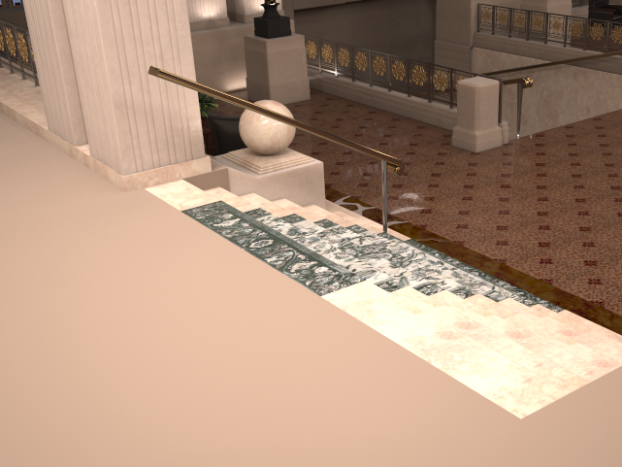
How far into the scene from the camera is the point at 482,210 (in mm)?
8603

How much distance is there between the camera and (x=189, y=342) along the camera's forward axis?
448 centimetres

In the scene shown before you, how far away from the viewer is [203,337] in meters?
4.52

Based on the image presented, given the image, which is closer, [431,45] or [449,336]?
[449,336]

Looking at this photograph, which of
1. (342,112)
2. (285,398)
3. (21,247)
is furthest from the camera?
(342,112)

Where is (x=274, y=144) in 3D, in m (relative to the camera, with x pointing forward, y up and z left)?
(7.58, 0.78, 0.32)

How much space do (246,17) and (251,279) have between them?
31.9 feet

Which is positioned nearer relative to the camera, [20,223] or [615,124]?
[20,223]

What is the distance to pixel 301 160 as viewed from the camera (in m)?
7.66

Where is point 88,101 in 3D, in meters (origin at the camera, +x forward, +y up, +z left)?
(6.92, 1.03, 1.73)

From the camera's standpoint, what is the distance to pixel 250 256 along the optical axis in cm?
545

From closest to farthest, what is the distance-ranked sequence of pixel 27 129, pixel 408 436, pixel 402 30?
1. pixel 408 436
2. pixel 27 129
3. pixel 402 30

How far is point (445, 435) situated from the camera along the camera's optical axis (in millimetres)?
3576

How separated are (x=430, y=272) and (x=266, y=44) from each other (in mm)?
7435

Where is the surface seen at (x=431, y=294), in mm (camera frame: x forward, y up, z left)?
(5389, -389, -766)

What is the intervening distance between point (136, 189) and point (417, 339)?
3.20 metres

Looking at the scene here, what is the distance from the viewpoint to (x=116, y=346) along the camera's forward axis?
177 inches

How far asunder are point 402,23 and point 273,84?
1284 cm

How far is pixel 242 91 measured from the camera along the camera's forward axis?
1396cm

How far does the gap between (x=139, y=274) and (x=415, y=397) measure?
2.16 metres

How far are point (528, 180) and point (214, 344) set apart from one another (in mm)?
5831

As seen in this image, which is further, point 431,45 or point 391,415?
point 431,45

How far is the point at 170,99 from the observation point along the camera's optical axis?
6.74 m
